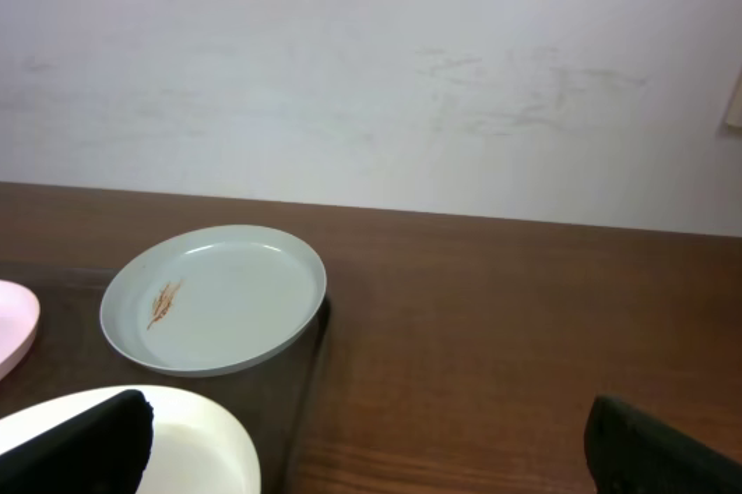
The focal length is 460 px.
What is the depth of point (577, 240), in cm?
56.2
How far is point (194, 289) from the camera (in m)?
0.418
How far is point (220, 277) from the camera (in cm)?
43.2
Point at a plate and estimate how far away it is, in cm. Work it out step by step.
Pixel: (213, 300)
Edge pixels: (101, 323), (324, 279)
Size in the image = sqrt((324 - 101)**2 + (323 - 279)**2) = 227 px
Physical size ~ 18.3 cm
Distance from the camera = focal length * physical size / size in the image = 460 * 18.3 / 227 = 37.1 cm
